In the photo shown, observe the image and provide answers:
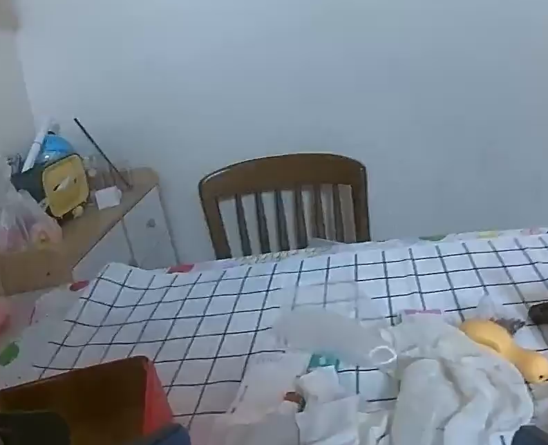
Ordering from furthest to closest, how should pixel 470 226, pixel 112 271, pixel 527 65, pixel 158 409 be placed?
1. pixel 470 226
2. pixel 527 65
3. pixel 112 271
4. pixel 158 409

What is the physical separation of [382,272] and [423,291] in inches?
2.96

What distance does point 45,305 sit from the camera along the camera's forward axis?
0.753 meters

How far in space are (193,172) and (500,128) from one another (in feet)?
2.831

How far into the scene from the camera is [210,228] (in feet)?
4.600

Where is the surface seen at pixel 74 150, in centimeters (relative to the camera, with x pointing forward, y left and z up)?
(139.2, 57.0, 21.8)

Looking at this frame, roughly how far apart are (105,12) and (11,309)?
91.3 centimetres

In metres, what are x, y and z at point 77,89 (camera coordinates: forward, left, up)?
(1.382, 0.570, 0.396)

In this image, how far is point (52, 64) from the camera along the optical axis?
1362 millimetres

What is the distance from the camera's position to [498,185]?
1376 millimetres

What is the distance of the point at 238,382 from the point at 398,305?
0.204m

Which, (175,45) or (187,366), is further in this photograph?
(175,45)

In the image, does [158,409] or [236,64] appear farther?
[236,64]

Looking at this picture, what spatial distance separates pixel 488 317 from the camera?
1.672 feet

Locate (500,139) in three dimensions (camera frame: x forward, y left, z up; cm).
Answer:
(133.4, -62.0, 25.1)

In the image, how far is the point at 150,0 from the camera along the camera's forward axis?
1.298 m

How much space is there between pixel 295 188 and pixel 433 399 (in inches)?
39.75

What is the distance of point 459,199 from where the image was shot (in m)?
1.401

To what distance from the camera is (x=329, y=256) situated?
2.417ft

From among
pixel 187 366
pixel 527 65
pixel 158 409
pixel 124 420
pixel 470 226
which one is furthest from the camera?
pixel 470 226

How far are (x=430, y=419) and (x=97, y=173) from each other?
1197 millimetres

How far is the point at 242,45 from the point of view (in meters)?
1.322
